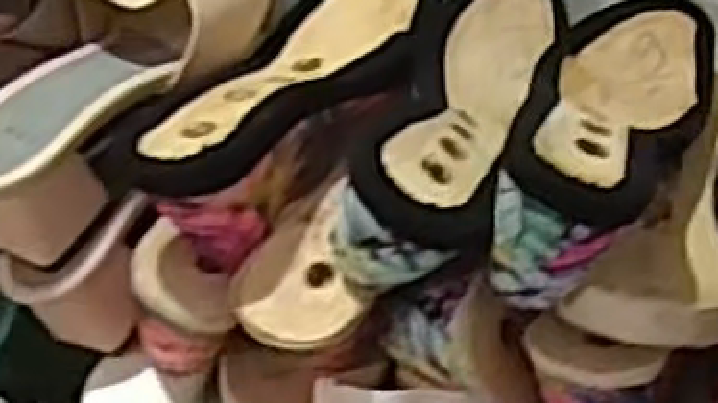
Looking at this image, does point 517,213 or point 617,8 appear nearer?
point 517,213

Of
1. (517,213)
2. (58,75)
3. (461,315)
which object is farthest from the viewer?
(58,75)

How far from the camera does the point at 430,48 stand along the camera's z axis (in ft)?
2.17

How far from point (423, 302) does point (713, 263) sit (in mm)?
134

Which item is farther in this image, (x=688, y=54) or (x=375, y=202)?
(x=688, y=54)

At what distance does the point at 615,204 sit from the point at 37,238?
28.3 centimetres

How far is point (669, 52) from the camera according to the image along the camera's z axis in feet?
2.18

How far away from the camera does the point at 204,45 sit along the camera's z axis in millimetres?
650

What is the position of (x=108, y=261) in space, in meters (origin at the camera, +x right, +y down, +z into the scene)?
(-0.119, 0.029, 0.643)

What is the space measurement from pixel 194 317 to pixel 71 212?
0.08 metres

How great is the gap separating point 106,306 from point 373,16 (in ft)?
0.66

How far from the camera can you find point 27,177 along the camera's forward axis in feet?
1.99

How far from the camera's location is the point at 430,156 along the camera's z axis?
0.56 metres

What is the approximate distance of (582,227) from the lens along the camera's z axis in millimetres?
501

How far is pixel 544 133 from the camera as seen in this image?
511 millimetres

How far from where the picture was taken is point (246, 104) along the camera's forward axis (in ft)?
2.01

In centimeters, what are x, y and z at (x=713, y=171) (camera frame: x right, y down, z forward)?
(17.6, -1.5, 64.7)

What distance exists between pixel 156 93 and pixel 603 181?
0.798 feet

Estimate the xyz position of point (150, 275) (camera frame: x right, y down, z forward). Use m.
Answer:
(-0.094, 0.033, 0.611)

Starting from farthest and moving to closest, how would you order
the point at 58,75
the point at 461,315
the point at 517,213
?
1. the point at 58,75
2. the point at 461,315
3. the point at 517,213

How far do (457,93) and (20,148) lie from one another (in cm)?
20.7

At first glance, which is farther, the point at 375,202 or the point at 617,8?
the point at 617,8

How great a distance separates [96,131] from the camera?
0.62 m
